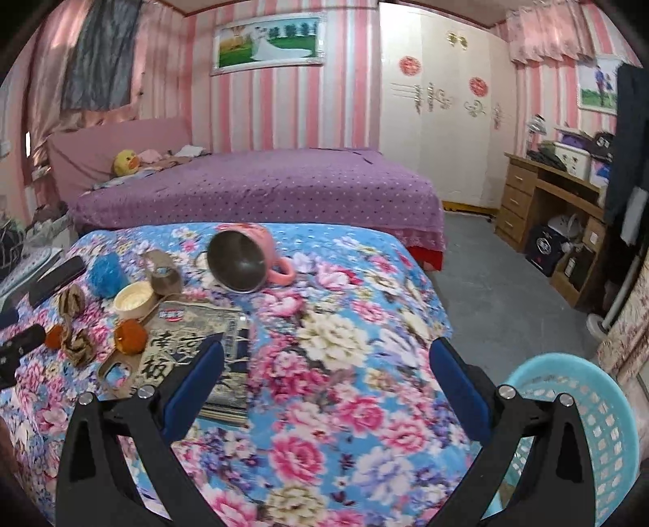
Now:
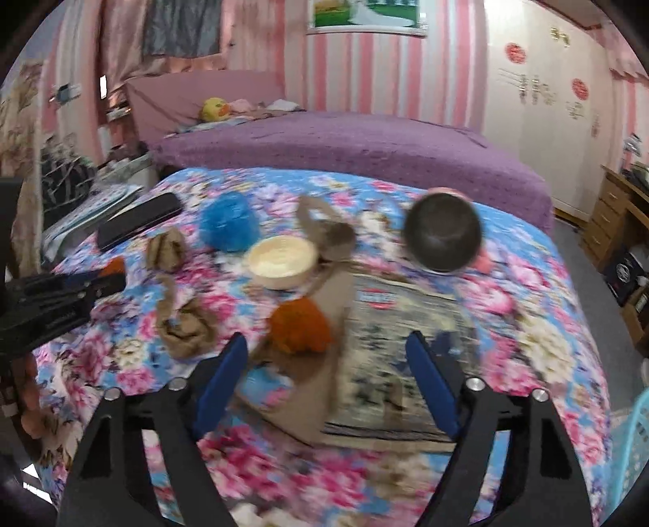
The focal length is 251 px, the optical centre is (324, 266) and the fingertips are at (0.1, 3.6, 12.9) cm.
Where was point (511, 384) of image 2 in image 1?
[280, 371]
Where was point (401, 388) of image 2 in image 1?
[173, 368]
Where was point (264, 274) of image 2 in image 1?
[123, 310]
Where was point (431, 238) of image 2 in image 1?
[226, 266]
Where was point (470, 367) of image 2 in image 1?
[234, 357]
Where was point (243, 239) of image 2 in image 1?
[116, 288]
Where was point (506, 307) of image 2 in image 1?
[292, 310]
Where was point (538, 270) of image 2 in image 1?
[353, 271]
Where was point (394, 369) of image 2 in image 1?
[171, 357]
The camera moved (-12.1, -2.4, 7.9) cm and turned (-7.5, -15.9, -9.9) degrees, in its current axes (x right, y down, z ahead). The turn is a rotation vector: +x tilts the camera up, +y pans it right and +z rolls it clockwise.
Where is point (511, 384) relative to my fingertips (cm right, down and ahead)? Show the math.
In image 1: (280, 371)
Lens distortion: too large to triangulate
Depth by eye ≈ 12.2 cm
Right of the camera ≈ 12.9 cm
Down from the camera ≈ 8.1 cm
Offset = (right, down, depth) - fingertips = (12.9, 8.1, 12.2) - (0.1, 3.6, 12.9) = (12.8, 4.5, -0.7) cm
Would the fingertips close on that exact spot? no
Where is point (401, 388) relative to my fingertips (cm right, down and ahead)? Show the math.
In image 1: (173, 368)
Lens distortion: too large to triangulate
Depth by eye ≈ 11.5 cm
Right of the camera ≈ 4.0 cm
Down from the camera ≈ 6.4 cm
Offset = (right, down, depth) - fingertips = (4.0, 6.4, 11.5) - (0.1, 3.6, 12.9) = (3.9, 2.8, -1.4) cm
Would the fingertips close on that exact spot? no
